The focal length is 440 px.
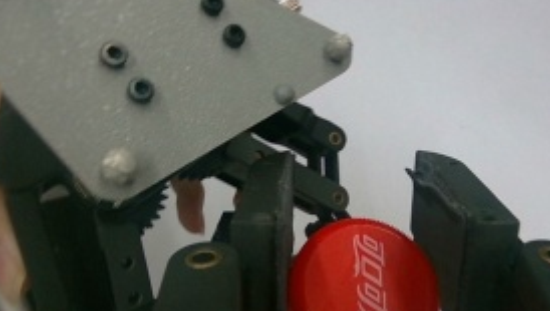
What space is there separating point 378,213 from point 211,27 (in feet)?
0.83

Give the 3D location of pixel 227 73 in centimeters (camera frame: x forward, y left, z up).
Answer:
(7.8, 0.8, 1.4)

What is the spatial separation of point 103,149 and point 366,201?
0.26m

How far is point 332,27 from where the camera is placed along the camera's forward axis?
413 millimetres

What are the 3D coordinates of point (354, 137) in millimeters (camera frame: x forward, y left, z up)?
(343, -64, 14)

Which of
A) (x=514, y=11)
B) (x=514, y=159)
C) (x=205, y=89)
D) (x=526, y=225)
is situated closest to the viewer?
(x=205, y=89)

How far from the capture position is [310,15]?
0.42m

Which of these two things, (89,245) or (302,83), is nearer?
(302,83)

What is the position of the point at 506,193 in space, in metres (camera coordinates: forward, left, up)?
(0.312, -0.174, -0.029)

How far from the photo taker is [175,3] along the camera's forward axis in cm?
7.5

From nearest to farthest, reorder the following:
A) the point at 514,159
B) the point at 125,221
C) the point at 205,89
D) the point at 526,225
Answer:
1. the point at 205,89
2. the point at 125,221
3. the point at 526,225
4. the point at 514,159

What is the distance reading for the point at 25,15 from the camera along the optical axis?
0.223ft

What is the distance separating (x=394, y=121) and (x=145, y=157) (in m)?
0.31

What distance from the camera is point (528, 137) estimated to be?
0.34 m

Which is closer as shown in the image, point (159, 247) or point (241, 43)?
point (241, 43)

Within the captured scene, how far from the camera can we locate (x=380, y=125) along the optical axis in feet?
1.14

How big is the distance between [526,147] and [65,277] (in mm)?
339

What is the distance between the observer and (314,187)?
0.15 m

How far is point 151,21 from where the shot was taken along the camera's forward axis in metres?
0.07

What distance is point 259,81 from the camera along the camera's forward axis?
0.08 m

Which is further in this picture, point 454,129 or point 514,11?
point 514,11
